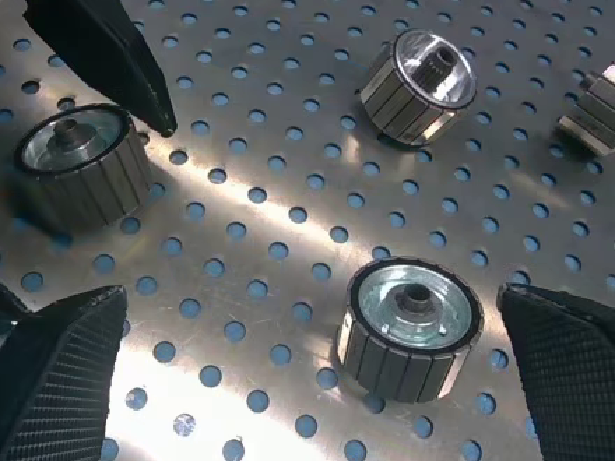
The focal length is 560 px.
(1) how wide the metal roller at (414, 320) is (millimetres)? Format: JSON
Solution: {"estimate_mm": 35}
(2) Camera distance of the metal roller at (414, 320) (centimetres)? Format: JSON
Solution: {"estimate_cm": 15}
